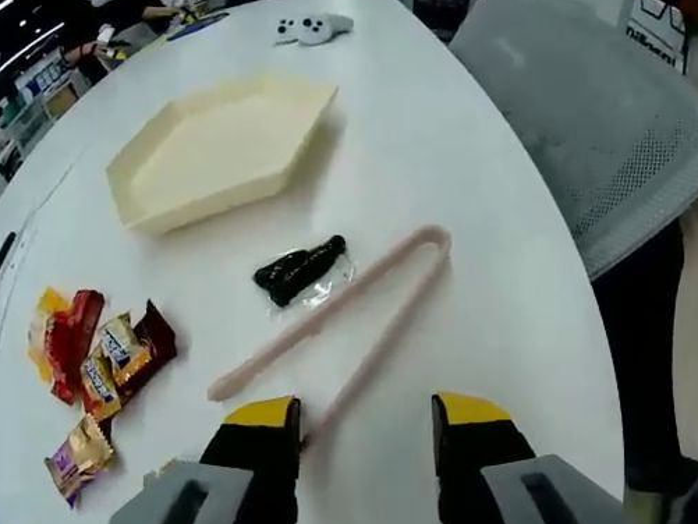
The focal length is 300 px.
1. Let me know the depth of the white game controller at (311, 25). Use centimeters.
36.6
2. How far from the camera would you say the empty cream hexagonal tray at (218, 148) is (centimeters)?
22.3
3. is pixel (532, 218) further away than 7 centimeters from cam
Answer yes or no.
yes
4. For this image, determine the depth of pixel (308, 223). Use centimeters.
17.7
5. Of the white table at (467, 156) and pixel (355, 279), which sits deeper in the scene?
white table at (467, 156)
